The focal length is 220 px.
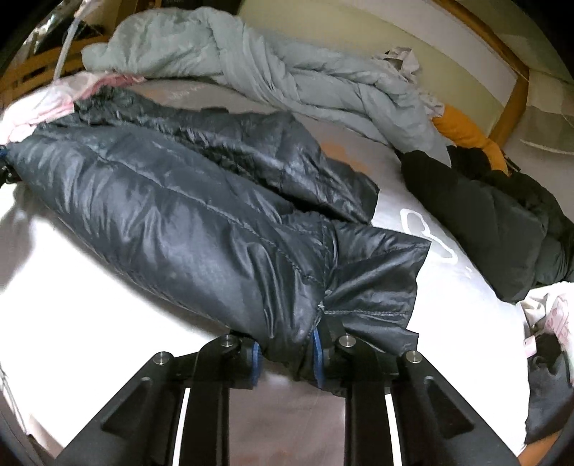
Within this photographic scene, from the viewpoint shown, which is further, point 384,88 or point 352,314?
point 384,88

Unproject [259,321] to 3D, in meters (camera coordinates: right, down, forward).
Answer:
(-0.014, 0.040, 0.105)

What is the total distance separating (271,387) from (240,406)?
0.087 ft

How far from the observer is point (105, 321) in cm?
11.6

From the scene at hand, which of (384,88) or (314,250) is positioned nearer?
(314,250)

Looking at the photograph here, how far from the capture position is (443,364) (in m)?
0.166

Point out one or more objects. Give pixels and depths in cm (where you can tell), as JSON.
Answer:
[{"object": "jacket", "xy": [187, 222], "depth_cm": 11.8}, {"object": "black coat", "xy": [502, 222]}, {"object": "orange garment", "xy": [466, 132]}]

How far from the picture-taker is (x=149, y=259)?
0.107 meters

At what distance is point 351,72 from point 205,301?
0.739 m

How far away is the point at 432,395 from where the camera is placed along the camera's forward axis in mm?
48

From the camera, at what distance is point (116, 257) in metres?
0.109

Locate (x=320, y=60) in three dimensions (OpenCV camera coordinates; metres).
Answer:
(0.108, -0.579, 0.519)

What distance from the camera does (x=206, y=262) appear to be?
109mm

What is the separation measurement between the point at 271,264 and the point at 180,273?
50 millimetres

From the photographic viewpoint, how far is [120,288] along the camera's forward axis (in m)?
0.136

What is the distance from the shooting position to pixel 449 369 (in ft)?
0.534

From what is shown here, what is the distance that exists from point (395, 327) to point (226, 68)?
32.04 inches

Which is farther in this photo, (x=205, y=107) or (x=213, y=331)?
(x=205, y=107)
